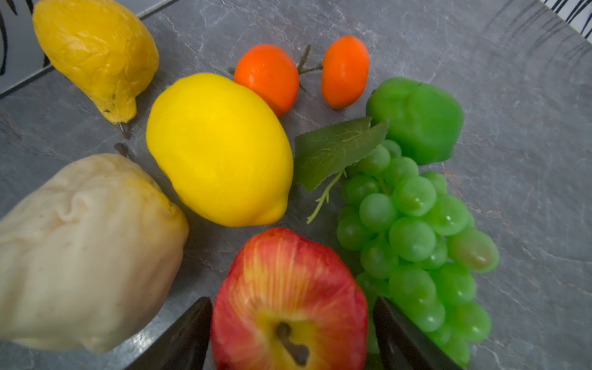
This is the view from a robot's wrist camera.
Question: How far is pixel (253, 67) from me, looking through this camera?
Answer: Somewhere near 5.1 inches.

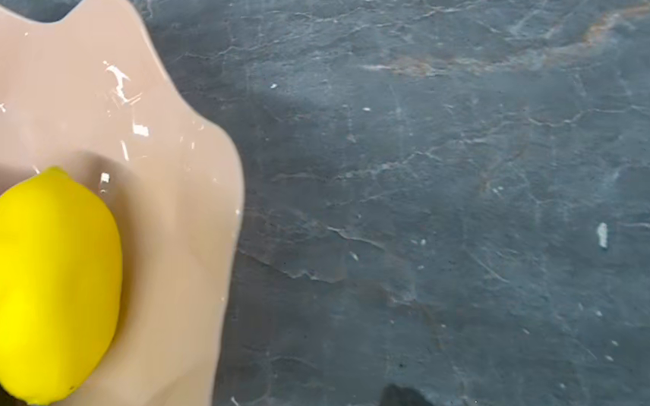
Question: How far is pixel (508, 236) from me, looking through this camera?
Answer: Somewhere near 9.4 inches.

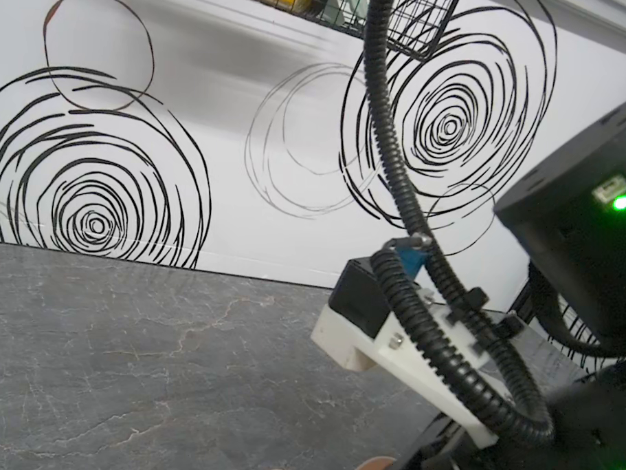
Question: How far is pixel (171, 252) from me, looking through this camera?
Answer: Somewhere near 24.5 inches.

